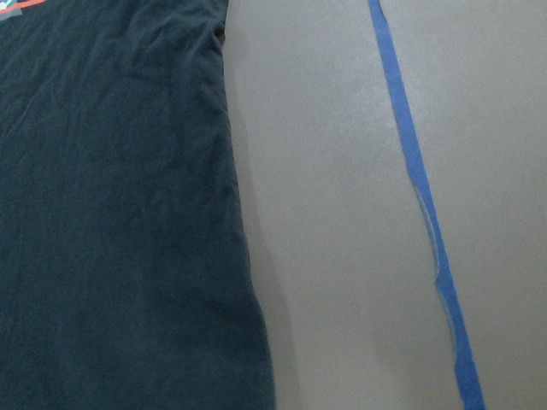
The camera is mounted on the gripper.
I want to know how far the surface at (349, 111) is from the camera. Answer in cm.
Around 25.6 cm.
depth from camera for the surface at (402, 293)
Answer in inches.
About 8.2 in.
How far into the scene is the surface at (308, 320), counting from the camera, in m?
Approximately 0.213 m.
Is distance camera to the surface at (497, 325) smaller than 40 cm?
Yes
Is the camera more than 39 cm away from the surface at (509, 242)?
No
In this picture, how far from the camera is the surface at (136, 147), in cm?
I'd say 28.5 cm.
